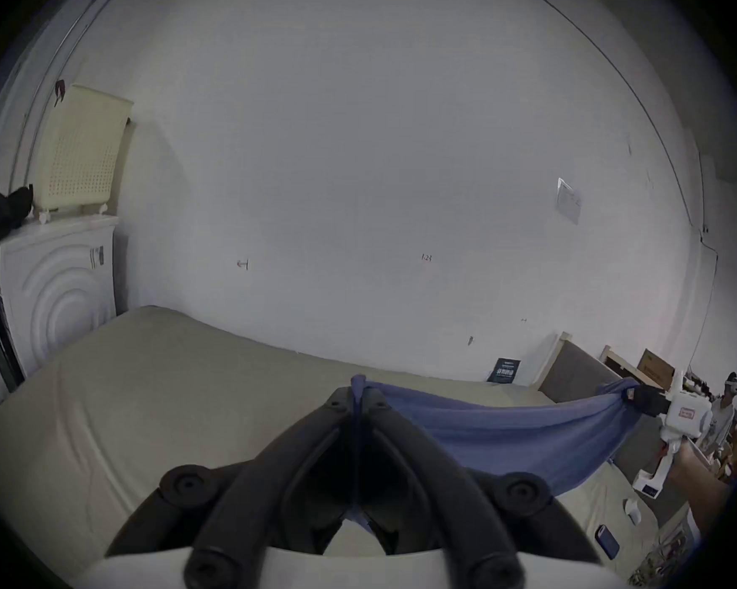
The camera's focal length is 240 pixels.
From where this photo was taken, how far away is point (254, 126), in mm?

643

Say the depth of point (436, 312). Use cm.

93.7

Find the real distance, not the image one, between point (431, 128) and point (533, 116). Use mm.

567

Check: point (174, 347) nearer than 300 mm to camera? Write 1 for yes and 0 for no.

0

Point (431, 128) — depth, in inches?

28.2

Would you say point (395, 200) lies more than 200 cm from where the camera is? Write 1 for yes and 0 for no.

0

